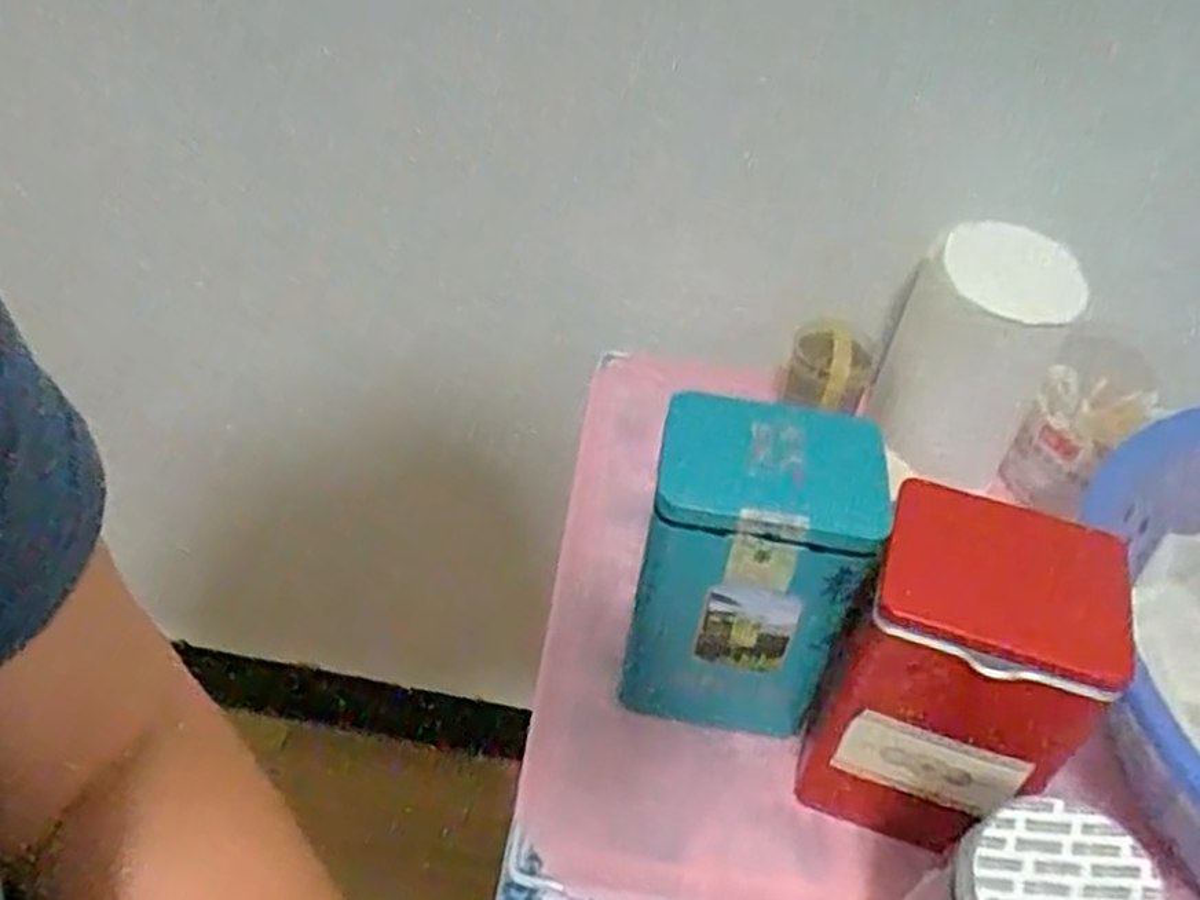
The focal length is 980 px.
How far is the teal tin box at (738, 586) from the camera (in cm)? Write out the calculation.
Opposite edges: (787, 403), (731, 731)
True size ~ 13.9 cm
Size in the image = sqrt((787 - 731)**2 + (731 - 403)**2) = 333 px
Depth = focal length * true size / size in the image = 980 * 13.9 / 333 = 40.9 cm
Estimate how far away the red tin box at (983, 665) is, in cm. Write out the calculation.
Opposite edges: (1038, 511), (922, 848)
True size ~ 14.0 cm
Size in the image = sqrt((1038 - 922)**2 + (848 - 511)**2) = 356 px
Depth = focal length * true size / size in the image = 980 * 14.0 / 356 = 38.5 cm
